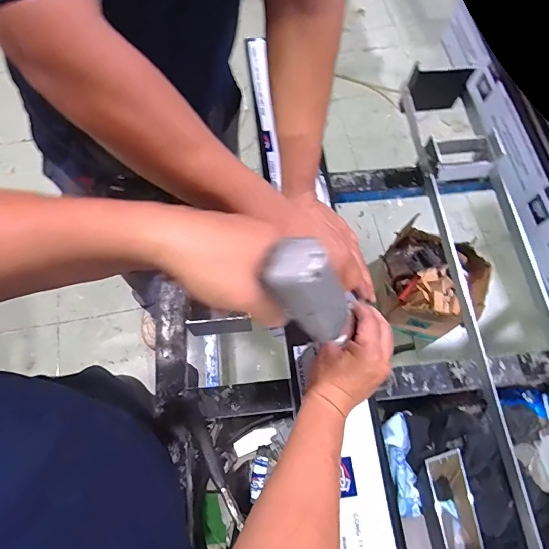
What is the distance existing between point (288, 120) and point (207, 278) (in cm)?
30.8

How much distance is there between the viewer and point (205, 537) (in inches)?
22.29

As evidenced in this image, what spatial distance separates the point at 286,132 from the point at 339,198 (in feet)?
0.728

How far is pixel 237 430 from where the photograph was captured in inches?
24.45

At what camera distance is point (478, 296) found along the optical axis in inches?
49.91

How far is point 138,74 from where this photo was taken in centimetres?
31.6

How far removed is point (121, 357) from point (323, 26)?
1228mm

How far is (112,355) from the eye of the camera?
4.531 feet

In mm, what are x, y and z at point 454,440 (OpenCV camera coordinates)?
(254, 235, 568)

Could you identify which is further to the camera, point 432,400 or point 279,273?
point 432,400

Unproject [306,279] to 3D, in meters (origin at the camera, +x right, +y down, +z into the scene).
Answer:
(0.023, 0.003, 0.291)

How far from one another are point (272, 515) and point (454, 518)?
1.211ft

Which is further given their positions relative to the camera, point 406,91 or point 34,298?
point 34,298

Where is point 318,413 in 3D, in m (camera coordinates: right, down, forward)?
(0.048, 0.151, 0.436)

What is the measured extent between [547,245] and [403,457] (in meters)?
0.385

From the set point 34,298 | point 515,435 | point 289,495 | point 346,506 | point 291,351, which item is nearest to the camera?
point 289,495

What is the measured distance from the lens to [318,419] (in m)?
0.430

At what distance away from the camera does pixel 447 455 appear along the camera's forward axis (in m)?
0.534

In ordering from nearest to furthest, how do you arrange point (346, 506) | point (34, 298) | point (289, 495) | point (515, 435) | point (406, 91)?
point (289, 495) < point (346, 506) < point (515, 435) < point (406, 91) < point (34, 298)

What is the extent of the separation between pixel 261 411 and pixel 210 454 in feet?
0.294

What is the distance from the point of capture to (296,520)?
344 mm

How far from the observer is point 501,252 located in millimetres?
1498
